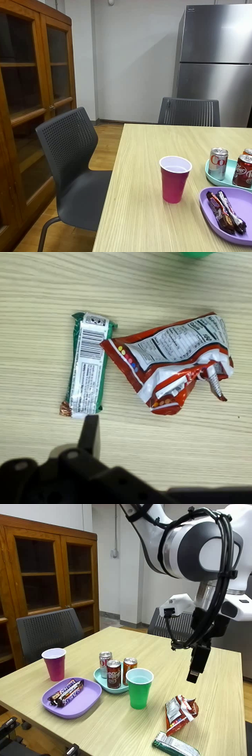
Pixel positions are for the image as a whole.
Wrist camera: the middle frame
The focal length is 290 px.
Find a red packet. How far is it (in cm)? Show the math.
Pixel: (172, 356)
Edge pixels: (128, 380), (229, 354)
Apparent size = √((229 - 128)² + (380 - 354)²) = 104 px
Physical size ≈ 10.9 cm
Depth = focal length · physical size / apparent size = 290 · 10.9 / 104 = 30.4 cm
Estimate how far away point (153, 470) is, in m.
0.40
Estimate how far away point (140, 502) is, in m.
0.08
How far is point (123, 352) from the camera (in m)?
0.32
